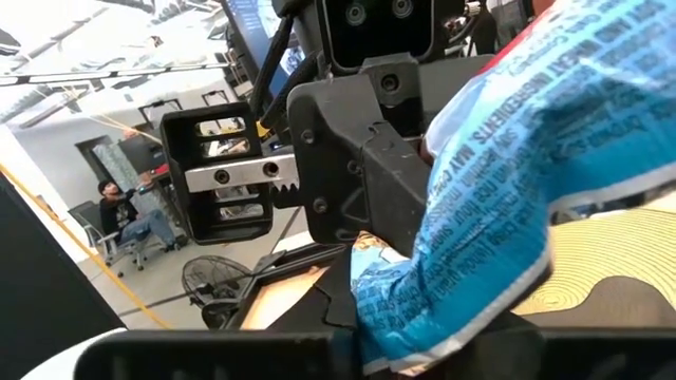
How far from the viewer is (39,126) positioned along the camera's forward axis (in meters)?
4.332

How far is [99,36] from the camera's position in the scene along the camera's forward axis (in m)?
4.271

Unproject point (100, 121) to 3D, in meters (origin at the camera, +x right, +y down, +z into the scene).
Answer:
(-3.265, -0.966, 4.607)

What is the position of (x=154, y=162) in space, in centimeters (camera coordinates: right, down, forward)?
(-239.5, -39.7, 437.8)

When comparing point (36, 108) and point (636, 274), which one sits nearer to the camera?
point (636, 274)

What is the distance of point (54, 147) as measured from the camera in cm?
442.5

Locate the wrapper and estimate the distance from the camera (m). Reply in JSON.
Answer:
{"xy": [423, 318], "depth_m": 0.060}

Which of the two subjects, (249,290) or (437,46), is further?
(249,290)

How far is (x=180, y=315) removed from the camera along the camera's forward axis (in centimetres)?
278.4

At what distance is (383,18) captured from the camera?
14.3cm

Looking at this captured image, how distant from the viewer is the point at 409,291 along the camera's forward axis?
2.42 inches

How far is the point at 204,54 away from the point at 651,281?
5488 millimetres

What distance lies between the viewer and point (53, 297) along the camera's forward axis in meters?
1.809

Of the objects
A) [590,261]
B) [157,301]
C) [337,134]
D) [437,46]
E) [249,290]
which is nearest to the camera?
[337,134]

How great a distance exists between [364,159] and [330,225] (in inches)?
1.31

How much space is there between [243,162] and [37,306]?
227.4cm

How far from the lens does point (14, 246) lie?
175.3cm

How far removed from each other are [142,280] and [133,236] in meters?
0.710
